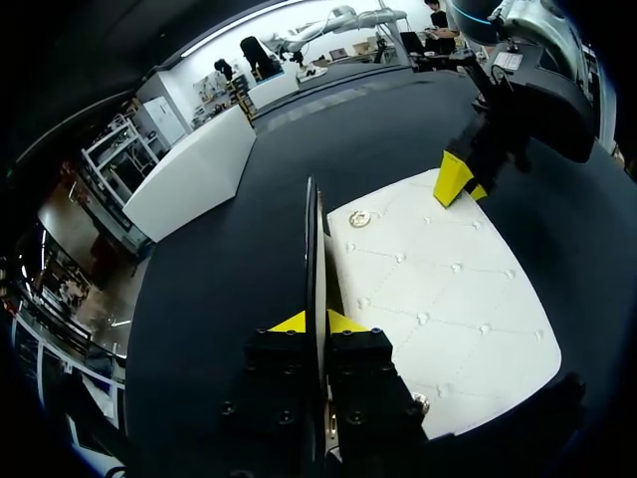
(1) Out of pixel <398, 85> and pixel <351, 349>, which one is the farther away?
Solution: pixel <398, 85>
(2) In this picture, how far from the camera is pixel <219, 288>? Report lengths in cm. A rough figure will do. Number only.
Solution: 27
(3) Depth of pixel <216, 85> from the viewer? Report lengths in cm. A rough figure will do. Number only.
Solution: 359
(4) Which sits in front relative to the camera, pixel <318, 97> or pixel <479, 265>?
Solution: pixel <479, 265>
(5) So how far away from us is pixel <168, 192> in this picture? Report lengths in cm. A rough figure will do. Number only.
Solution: 38
